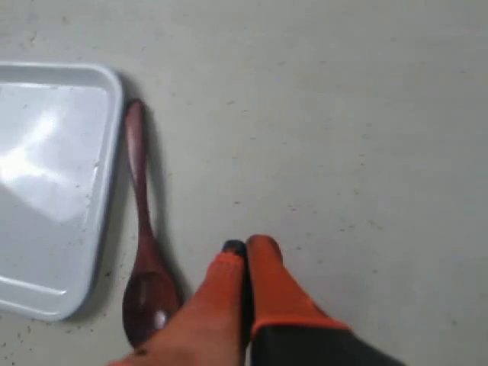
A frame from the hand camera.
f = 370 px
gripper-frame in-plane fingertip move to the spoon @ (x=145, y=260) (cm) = 6.6 left, 7.5 down
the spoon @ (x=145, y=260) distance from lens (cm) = 25.5
